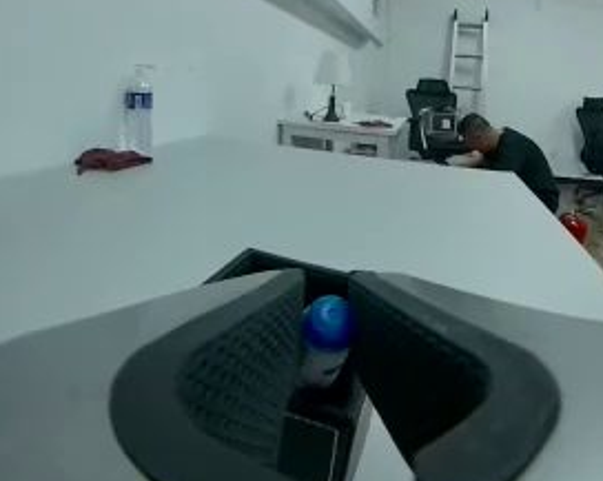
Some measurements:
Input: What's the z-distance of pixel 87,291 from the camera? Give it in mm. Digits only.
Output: 322
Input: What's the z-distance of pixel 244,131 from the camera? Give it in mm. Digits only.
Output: 1257
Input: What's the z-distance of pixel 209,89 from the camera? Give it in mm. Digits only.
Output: 986
